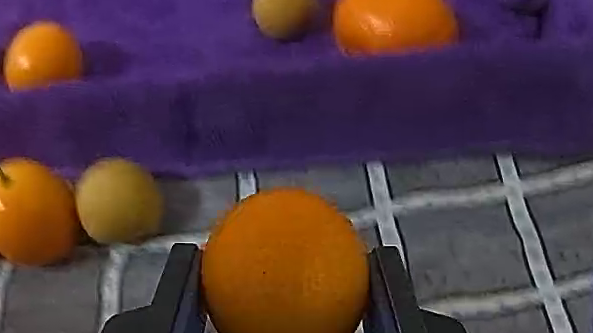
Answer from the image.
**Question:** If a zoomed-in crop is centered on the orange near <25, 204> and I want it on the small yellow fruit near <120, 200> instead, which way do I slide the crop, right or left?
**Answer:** Right.

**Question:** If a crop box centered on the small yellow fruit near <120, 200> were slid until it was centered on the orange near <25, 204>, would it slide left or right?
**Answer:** Left.

